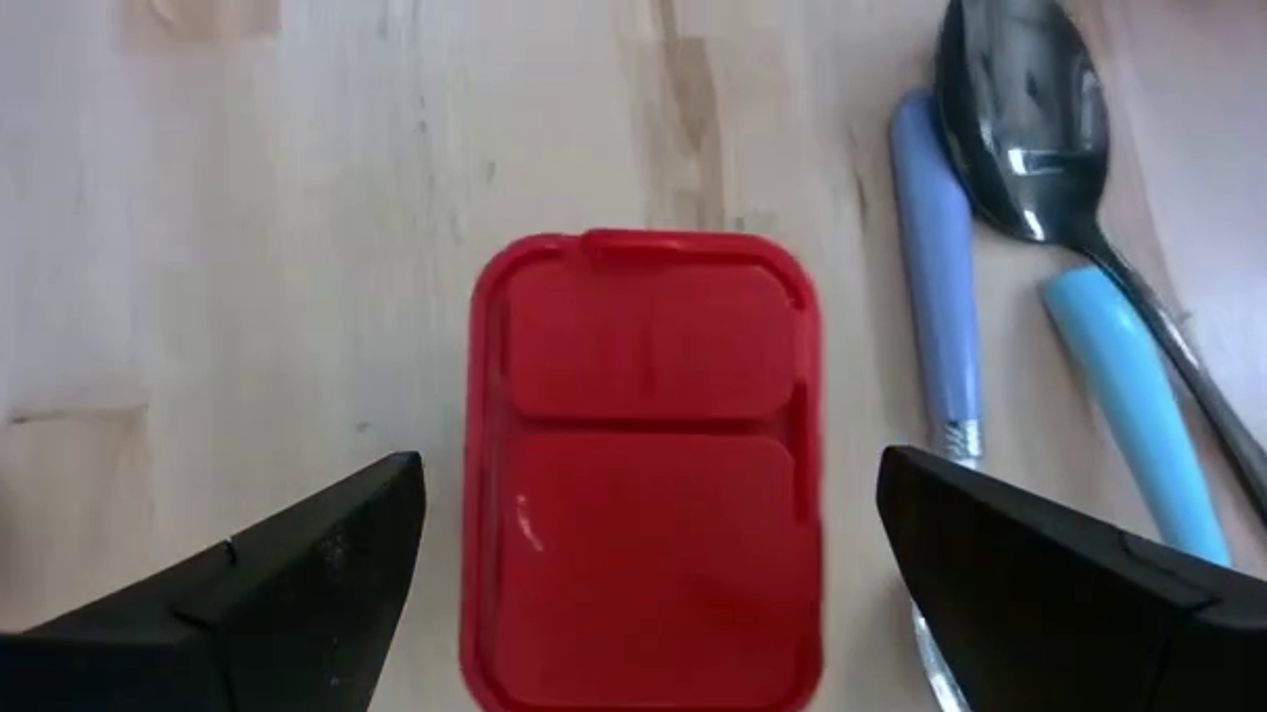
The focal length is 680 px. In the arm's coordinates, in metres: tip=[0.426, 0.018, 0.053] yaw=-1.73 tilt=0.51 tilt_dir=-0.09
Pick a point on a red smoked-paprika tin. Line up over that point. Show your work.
Red smoked-paprika tin: at (646, 481)
Spot straight below the gripper: (670, 484)
Gap right in the picture ≈ -0.004 m
Gap up in the picture ≈ 0.001 m
Picture right, in the arm's axes = (cos(yaw), sin(yaw)) = (cos(-1.73), sin(-1.73)) = (-0.159, -0.987)
Picture up, in the arm's axes = (-sin(yaw), cos(yaw)) = (0.987, -0.159)
Move = gap right × picture right + gap up × picture up = -0.004 × (-0.159, -0.987) + 0.001 × (0.987, -0.159) = (0.002, 0.004) m
New position = tip + move = (0.426, 0.018) + (0.002, 0.004) = (0.428, 0.022) m
Length of the move = √(0.002² + 0.004²) = 0.004 m
Lined up before the move (within 0.02 m)? 0.004 < 0.02, so yes
